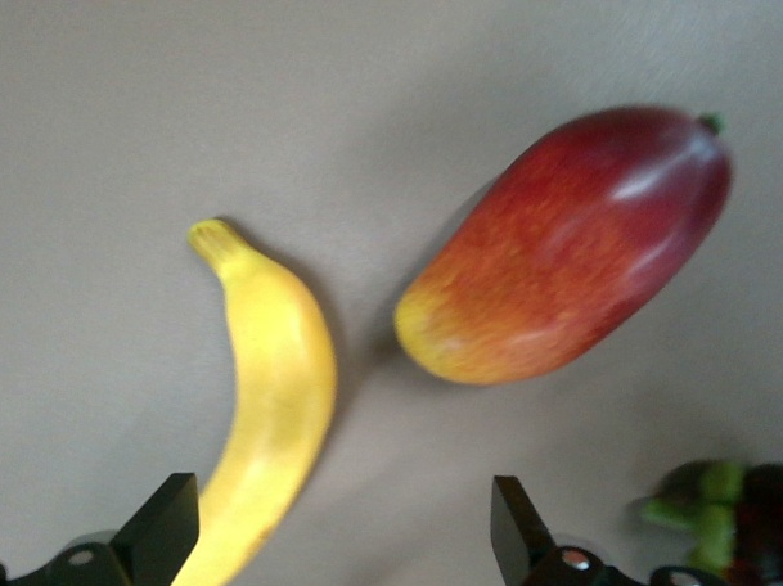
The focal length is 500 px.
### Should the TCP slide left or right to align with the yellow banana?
left

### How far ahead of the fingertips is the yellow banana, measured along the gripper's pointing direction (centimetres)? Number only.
3

